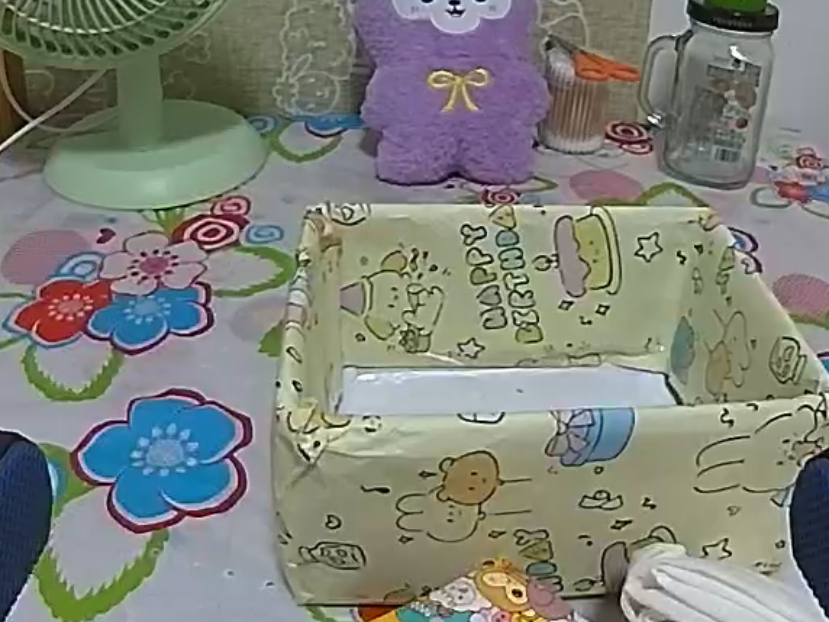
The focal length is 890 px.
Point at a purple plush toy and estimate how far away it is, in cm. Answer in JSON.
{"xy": [452, 64], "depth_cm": 64.2}
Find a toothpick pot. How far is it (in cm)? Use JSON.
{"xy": [578, 100], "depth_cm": 70.0}
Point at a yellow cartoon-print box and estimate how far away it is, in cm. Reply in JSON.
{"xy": [525, 484], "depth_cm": 28.0}
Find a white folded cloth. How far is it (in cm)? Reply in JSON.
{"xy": [721, 600], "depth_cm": 23.9}
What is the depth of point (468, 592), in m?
0.271
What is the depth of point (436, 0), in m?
0.654
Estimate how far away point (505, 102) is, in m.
0.648
